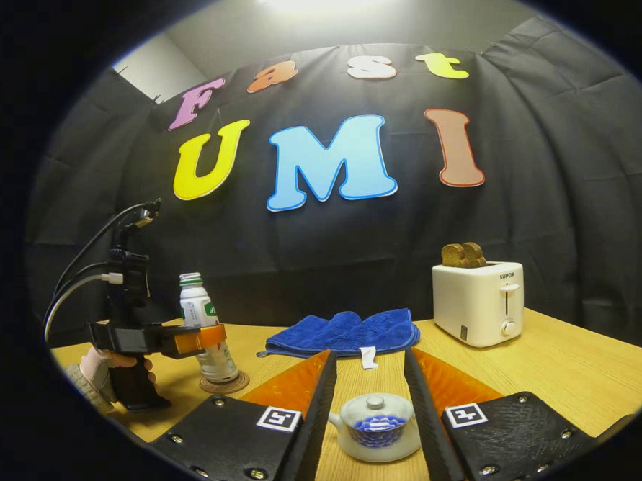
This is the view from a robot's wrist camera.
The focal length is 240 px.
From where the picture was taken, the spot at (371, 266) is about 59.0 cm away.
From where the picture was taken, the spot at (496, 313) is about 27.2 cm away.
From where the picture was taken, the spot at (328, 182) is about 62.6 cm away.
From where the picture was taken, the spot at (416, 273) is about 56.8 cm away.
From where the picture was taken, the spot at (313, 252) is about 61.9 cm away.
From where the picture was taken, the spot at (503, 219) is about 53.9 cm away.
